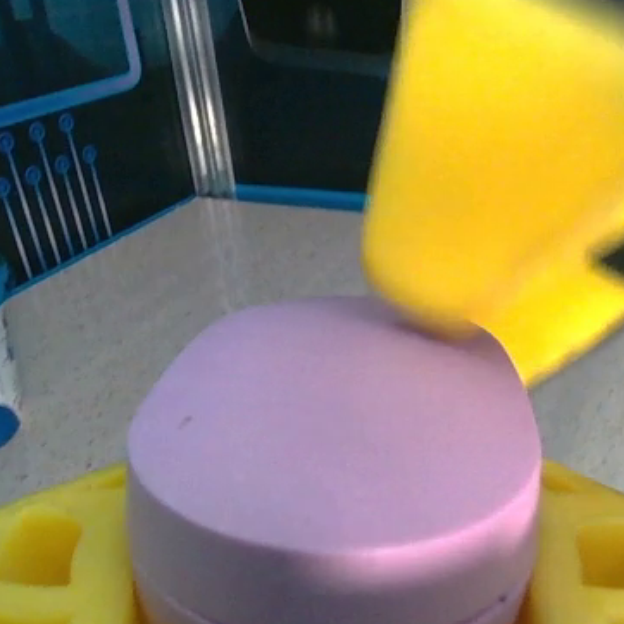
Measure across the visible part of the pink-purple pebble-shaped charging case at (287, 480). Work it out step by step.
Actual size ≈ 3.5 cm
Edges: (130, 480), (538, 480)
Size in the image = 538 - 130 = 408 px
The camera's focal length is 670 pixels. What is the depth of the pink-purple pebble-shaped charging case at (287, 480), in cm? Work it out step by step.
Distance from the camera = focal length × actual size / size in the image = 670 × 3.5 / 408 = 5.7 cm
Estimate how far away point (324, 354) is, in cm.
7.6
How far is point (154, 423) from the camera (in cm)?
6.3
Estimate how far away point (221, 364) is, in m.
0.073
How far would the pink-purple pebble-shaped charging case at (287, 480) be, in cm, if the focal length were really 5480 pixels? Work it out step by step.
Distance from the camera = focal length × actual size / size in the image = 5480 × 3.5 / 408 = 47.0 cm
